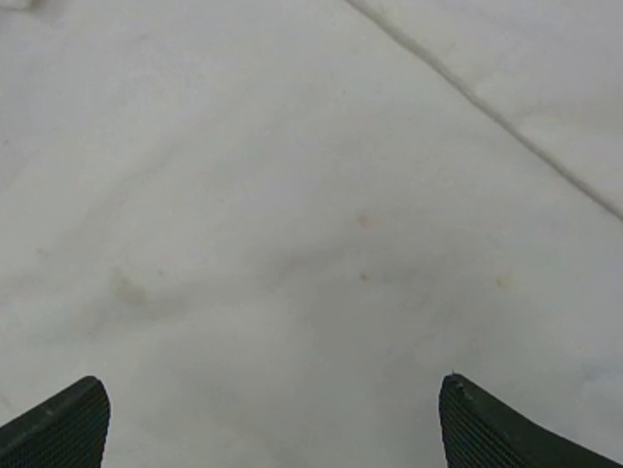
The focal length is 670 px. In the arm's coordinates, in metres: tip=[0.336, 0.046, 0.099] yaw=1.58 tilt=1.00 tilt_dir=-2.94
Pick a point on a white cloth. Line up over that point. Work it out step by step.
White cloth: pixel (180, 181)
Where the gripper would land: (352, 385)
Offset right in the image ≈ -0.064 m
Offset up in the image ≈ 0.077 m
Image right, in the arm's axes = (cos(yaw), sin(yaw)) = (cos(1.58), sin(1.58)) = (-0.009, 1.000)
Image up, in the arm's axes = (-sin(yaw), cos(yaw)) = (-1.000, -0.009)
Move = offset right · image right + offset up · image up = -0.064 · (-0.009, 1.000) + 0.077 · (-1.000, -0.009) = (-0.076, -0.065) m
New position = tip + move = (0.336, 0.046) + (-0.076, -0.065) = (0.260, -0.019) m
Length of the move = √((-0.076)² + (-0.065)²) = 0.100 m
Lined up before the move (within 0.02 m)? 0.100 ≥ 0.02, so no
